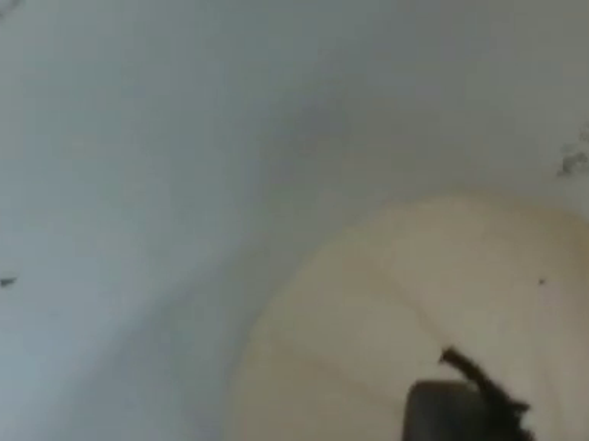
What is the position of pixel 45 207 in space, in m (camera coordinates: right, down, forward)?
(-0.027, -0.001, 0.151)

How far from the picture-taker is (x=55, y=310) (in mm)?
153

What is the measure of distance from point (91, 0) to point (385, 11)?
3.3 centimetres

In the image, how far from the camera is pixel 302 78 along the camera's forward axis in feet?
0.509

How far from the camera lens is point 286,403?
13.9cm

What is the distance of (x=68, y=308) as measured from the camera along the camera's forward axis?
153 mm

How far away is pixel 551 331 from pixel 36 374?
5.7 centimetres

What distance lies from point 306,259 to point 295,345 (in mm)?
17

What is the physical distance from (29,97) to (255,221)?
0.095 feet

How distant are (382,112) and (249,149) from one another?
16 millimetres

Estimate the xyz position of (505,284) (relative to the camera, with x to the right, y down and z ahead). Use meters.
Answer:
(0.019, 0.006, 0.134)

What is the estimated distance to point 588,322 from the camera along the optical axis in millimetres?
133

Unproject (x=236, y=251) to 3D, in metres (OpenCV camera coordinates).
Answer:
(-0.006, 0.004, 0.157)

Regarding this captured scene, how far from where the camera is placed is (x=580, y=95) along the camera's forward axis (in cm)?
16.3

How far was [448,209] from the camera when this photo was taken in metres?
0.147

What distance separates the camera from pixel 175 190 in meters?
0.154

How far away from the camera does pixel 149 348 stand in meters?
0.156
